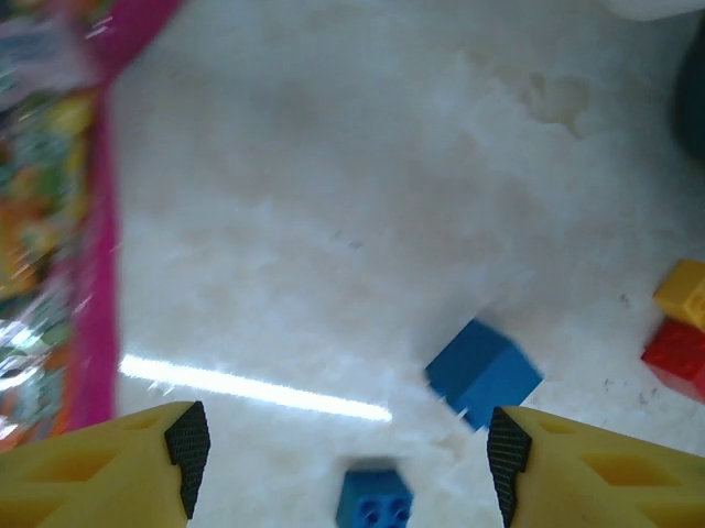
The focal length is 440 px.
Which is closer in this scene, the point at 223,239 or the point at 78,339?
the point at 78,339

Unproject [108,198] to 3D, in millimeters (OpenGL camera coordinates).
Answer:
(-82, 24, -149)

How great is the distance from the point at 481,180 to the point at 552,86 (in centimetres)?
6.0

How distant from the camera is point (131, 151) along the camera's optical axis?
16.2 cm

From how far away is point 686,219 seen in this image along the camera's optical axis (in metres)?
0.26

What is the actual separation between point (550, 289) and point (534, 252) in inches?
1.01

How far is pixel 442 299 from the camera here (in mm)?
220

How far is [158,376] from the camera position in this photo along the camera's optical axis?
0.602ft

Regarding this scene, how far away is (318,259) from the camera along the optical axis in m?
0.20

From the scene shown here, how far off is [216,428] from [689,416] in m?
0.33

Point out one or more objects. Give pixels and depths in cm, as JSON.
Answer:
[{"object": "yellow lego", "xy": [683, 292], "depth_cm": 25.7}, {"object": "blurred blue lego", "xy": [485, 372], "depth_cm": 19.9}, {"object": "red lego", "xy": [678, 358], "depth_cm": 25.9}, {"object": "colourful candy bag", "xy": [50, 220], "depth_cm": 13.3}]

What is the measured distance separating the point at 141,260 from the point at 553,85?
208mm

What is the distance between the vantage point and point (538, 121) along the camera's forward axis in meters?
0.21

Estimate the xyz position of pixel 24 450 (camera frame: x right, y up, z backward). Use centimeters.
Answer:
(-5.1, -2.9, -6.8)

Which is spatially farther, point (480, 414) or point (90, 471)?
point (480, 414)

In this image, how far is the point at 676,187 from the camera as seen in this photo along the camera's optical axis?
255 mm

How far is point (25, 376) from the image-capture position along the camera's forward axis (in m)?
0.14

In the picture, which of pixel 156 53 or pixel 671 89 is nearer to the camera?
pixel 156 53
